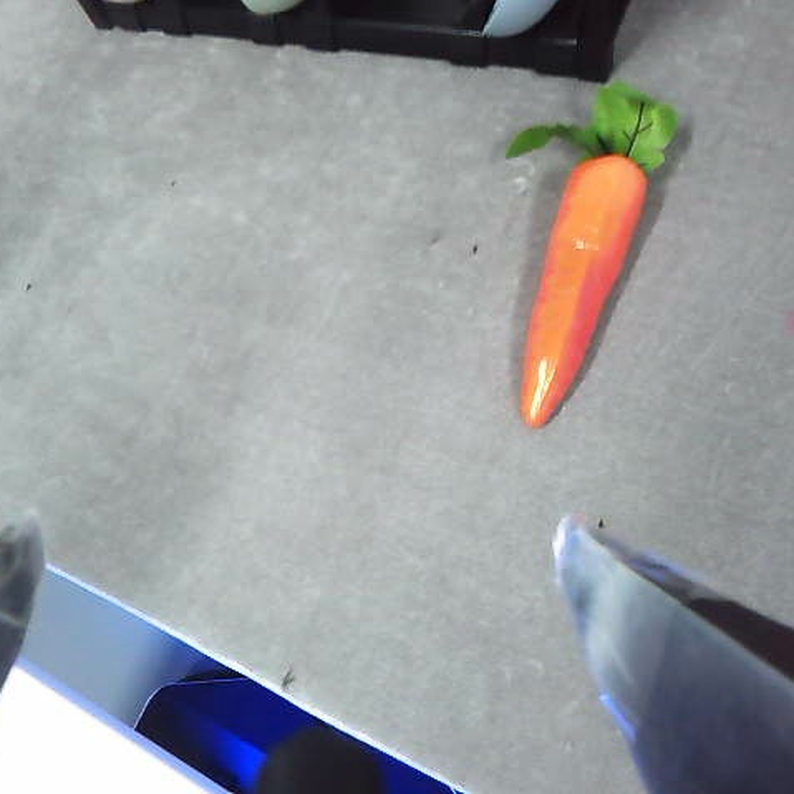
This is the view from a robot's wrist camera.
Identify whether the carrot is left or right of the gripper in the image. right
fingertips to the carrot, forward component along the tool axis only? 28.9 cm
